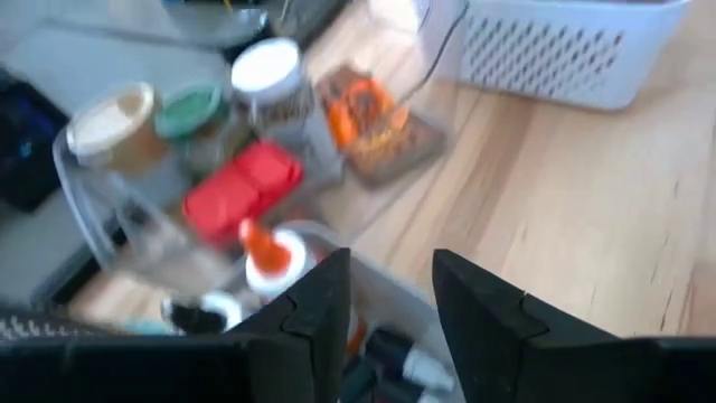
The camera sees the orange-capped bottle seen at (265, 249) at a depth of 0.14m.
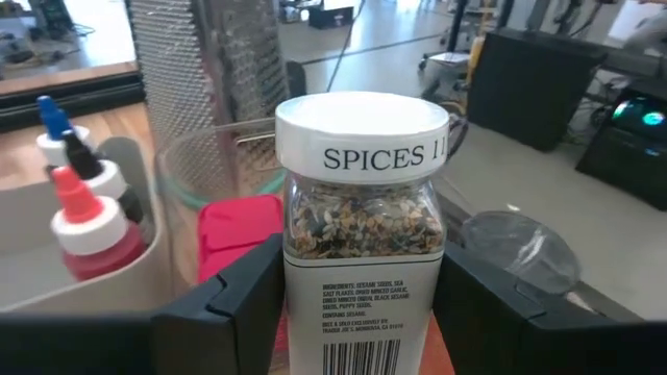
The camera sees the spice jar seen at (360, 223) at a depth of 0.08m.
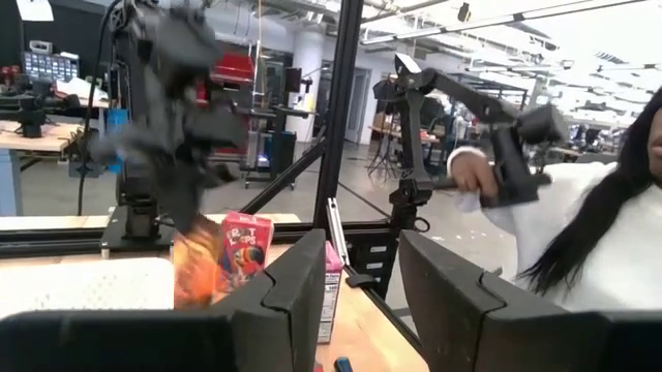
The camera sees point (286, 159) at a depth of 4.25m.
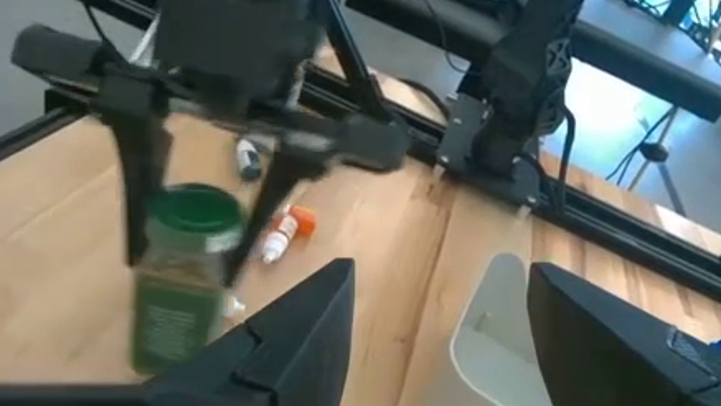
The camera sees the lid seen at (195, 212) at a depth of 0.26m.
